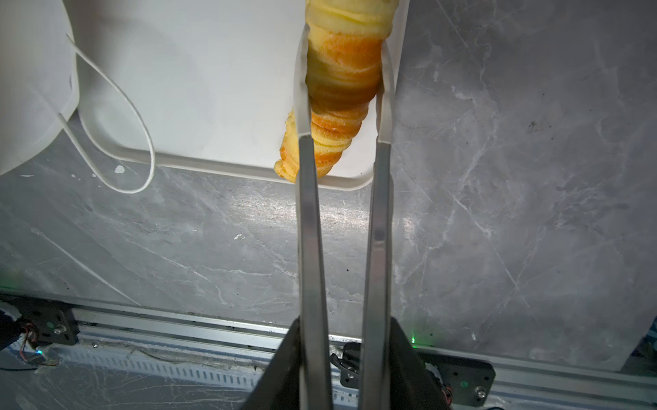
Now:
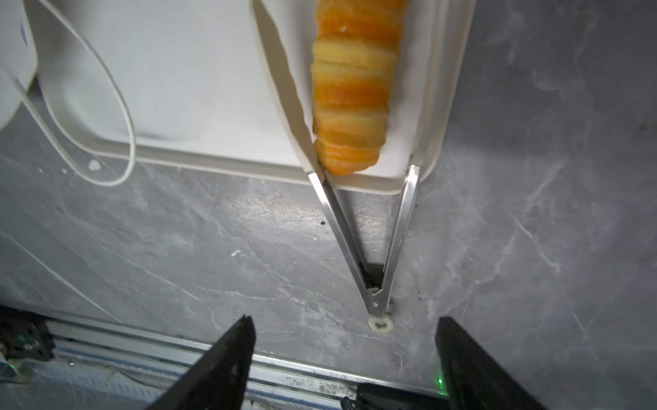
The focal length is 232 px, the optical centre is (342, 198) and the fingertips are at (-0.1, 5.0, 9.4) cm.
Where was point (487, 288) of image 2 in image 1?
[439, 252]
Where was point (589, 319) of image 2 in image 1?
[517, 273]
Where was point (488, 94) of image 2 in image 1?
[422, 103]
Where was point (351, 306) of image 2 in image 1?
[334, 276]
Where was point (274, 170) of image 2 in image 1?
[264, 172]
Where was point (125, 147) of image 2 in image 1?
[146, 154]
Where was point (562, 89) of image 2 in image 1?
[474, 98]
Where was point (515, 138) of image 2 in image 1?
[445, 134]
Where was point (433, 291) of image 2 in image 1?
[397, 258]
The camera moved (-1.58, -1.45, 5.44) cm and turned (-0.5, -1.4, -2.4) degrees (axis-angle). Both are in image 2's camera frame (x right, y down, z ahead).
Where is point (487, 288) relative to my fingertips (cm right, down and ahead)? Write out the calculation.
Match in image 1: (439, 252)
Lens distortion: small
Without the rotation = (439, 252) rotated by (0.5, 1.4, 2.4) degrees = (443, 255)
Disparity in x = 443 - 487 = -44 px
Pixels from centre = 443 - 342 = 101 px
Depth = (focal length × move right - pixels from centre × move ahead) / disparity = (232 × (-1.58) - 101 × 5.44) / (-44) = (-366.56 - 549.44) / (-44) = -916 / (-44) = 20.8 cm
Right of the camera ≈ 13.0 cm
Down from the camera ≈ 7.6 cm
From the fingertips = (right, down, depth) - fingertips = (13.0, 7.6, 20.8) - (-0.1, 5.0, 9.4) = (13.1, 2.6, 11.4) cm
Between the fingers? no
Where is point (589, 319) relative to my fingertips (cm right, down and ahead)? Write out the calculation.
Match in image 1: (517, 273)
Lens distortion: small
Without the rotation = (517, 273) rotated by (0.5, 1.4, 2.4) degrees = (522, 280)
Disparity in x = 522 - 589 = -67 px
Pixels from centre = 522 - 342 = 180 px
Depth = (focal length × move right - pixels from centre × move ahead) / disparity = (232 × (-1.58) - 180 × 5.44) / (-67) = (-366.56 - 979.2) / (-67) = -1345.76 / (-67) = 20.1 cm
Right of the camera ≈ 21.5 cm
Down from the camera ≈ 10.0 cm
From the fingertips = (right, down, depth) - fingertips = (21.5, 10.0, 20.1) - (-0.1, 5.0, 9.4) = (21.6, 5.0, 10.7) cm
Between the fingers? no
